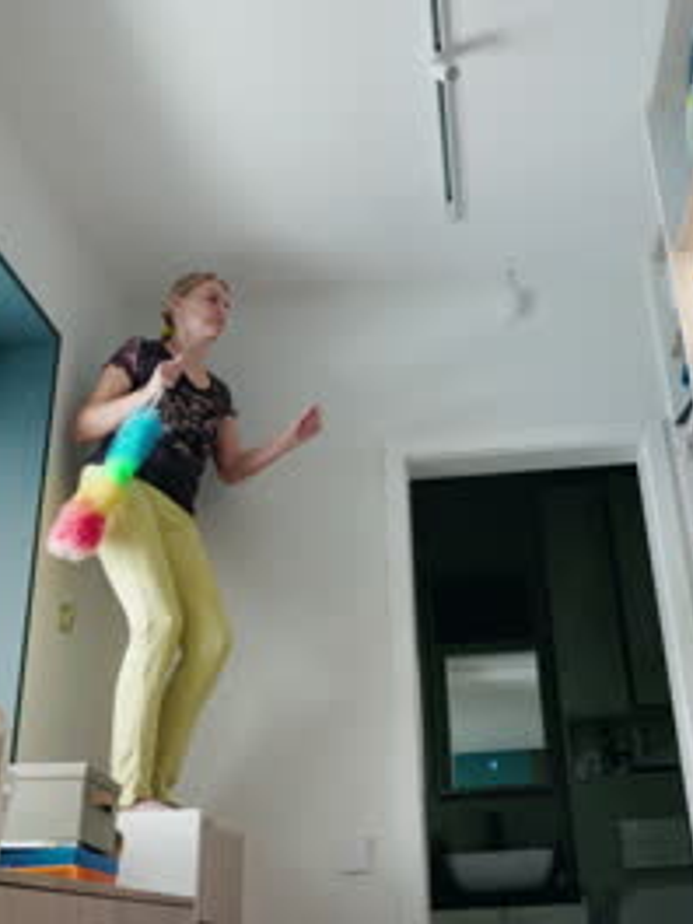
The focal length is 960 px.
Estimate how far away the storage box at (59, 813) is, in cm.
171.4
